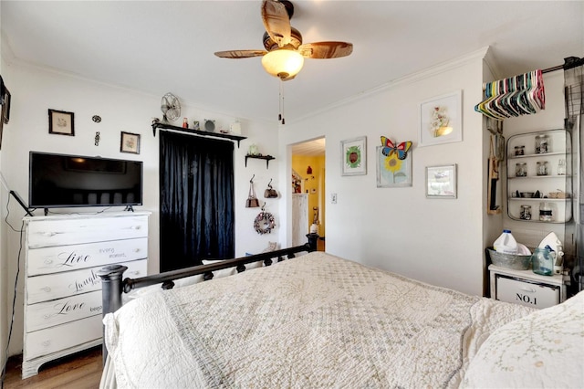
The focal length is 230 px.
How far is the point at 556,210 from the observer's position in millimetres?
2162

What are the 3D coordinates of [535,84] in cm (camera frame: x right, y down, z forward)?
(155, -70, 149)

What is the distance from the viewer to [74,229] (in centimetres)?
186

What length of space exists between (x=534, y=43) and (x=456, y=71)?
48 centimetres

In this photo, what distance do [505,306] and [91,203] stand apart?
3.02m

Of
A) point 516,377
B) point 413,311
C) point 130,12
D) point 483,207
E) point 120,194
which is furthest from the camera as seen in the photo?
point 120,194

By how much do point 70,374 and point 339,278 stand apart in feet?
7.15

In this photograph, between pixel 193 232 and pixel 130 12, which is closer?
pixel 130 12

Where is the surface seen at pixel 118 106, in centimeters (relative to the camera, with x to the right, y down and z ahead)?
(-182, -92, 245)

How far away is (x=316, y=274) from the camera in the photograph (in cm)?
157

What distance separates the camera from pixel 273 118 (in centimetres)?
359

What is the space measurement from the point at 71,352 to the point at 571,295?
12.2ft

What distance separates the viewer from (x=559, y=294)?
1640mm

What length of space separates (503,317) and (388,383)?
71 centimetres

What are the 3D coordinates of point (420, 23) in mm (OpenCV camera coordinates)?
(853, -1138, 1556)

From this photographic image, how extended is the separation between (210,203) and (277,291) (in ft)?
6.87

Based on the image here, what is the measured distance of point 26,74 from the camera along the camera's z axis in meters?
2.01

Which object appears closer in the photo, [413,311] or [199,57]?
[413,311]

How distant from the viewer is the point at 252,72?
218 centimetres

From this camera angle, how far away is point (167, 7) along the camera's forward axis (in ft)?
4.64

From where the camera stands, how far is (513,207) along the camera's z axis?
7.75 feet

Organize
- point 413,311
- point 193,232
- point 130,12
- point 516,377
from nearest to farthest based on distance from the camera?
point 516,377
point 413,311
point 130,12
point 193,232
